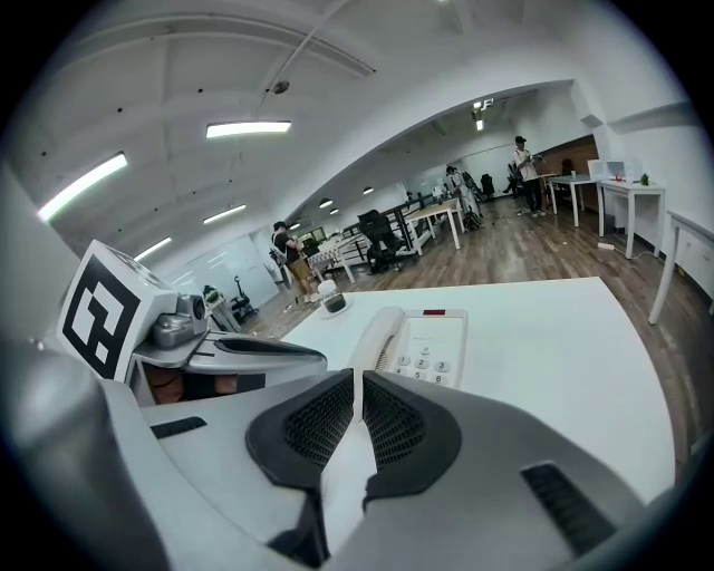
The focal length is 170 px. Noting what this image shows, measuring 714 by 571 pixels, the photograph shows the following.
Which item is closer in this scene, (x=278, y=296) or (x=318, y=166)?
(x=318, y=166)

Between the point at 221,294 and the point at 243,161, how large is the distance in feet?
11.15

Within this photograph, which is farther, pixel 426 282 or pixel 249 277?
pixel 249 277

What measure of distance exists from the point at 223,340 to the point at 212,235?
582.1 cm

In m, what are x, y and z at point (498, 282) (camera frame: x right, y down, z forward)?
(1.393, -0.045, 1.405)

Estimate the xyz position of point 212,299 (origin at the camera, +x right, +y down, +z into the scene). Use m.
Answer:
(-3.761, 0.315, 3.562)

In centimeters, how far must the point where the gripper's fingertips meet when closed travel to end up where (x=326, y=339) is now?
38.5

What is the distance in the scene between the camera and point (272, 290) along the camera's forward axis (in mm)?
5241

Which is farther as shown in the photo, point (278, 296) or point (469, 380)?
point (278, 296)

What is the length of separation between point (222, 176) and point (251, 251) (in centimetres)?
235.1

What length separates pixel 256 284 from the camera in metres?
4.84

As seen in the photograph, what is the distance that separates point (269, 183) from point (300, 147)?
1837 millimetres

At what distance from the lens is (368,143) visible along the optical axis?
2.46 metres

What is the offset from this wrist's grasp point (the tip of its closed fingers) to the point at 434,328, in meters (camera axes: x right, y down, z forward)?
(0.123, 0.010, 0.135)

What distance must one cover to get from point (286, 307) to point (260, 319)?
2.548 feet

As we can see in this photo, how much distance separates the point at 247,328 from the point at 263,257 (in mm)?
2519

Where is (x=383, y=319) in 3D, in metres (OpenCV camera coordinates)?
(0.042, 0.055, 0.281)

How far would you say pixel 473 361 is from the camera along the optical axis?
0.752ft

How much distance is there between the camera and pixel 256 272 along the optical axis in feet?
15.97

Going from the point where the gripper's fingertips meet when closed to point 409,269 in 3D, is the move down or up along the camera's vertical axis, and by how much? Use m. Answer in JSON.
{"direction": "up", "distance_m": 0.343}

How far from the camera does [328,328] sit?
51.9 centimetres

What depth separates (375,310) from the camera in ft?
1.64

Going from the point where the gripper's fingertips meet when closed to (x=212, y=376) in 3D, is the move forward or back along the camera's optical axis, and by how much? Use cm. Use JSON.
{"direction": "back", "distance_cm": 3.0}

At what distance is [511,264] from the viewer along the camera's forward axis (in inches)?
60.11

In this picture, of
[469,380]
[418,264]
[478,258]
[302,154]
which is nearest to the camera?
[469,380]

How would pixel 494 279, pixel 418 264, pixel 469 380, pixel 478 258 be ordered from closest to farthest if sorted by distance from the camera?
pixel 469 380 < pixel 494 279 < pixel 478 258 < pixel 418 264

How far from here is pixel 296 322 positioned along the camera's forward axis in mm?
2757
